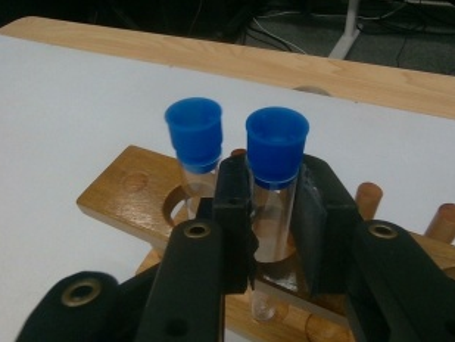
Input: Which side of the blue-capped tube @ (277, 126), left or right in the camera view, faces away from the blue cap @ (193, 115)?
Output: right
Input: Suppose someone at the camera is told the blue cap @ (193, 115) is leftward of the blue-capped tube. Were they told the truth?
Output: yes
